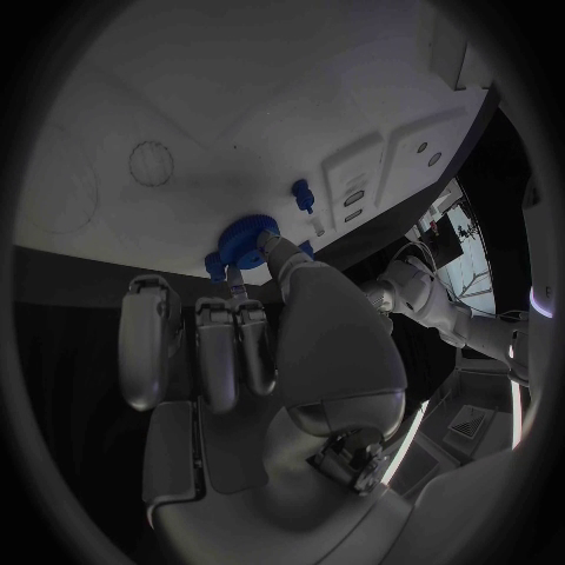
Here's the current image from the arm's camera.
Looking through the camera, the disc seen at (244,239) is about 5.1 in away.
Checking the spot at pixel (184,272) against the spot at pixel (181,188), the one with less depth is the spot at pixel (181,188).
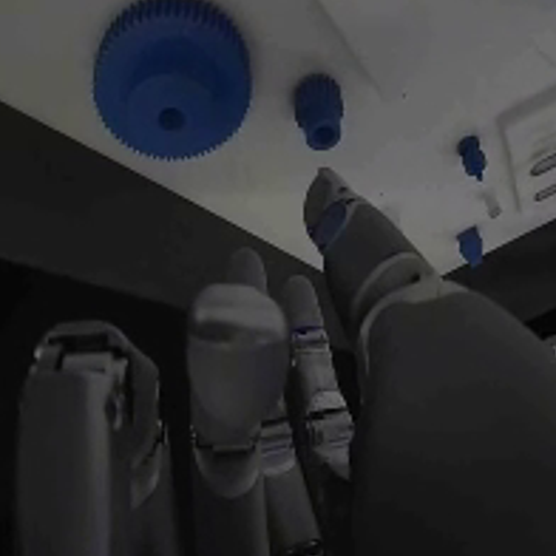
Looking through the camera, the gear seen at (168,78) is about 5.0 in away.
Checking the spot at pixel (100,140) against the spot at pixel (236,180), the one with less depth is the spot at pixel (100,140).
